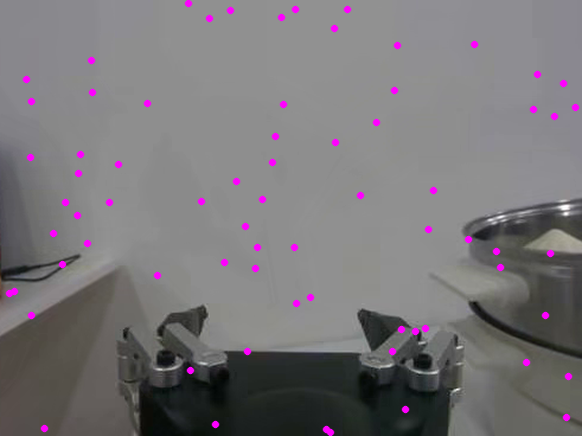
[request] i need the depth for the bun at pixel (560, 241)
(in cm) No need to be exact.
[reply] 43
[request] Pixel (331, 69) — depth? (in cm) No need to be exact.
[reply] 65
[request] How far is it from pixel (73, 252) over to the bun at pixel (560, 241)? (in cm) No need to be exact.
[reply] 72
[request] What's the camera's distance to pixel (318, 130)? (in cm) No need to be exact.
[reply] 66
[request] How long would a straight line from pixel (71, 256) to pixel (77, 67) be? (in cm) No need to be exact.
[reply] 33
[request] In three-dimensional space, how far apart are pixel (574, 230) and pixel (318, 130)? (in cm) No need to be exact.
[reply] 38
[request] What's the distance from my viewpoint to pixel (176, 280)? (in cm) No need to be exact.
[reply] 68
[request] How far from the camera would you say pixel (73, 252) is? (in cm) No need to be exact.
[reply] 67
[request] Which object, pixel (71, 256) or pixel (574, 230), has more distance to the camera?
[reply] pixel (71, 256)
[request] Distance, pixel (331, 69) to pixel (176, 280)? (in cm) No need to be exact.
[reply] 45
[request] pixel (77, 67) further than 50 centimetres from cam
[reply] Yep
